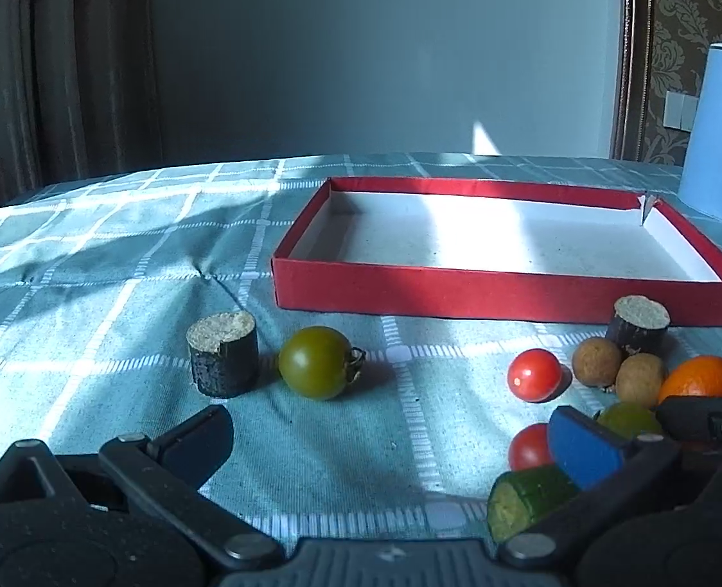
Which sits closer to the camera, point 322,133 or point 549,530, in this frame?
Point 549,530
Which of point 470,452 or the empty red tray @ 505,307 is the shorter distance from the camera?
Point 470,452
point 35,65 or point 116,246 nearer to camera
Point 116,246
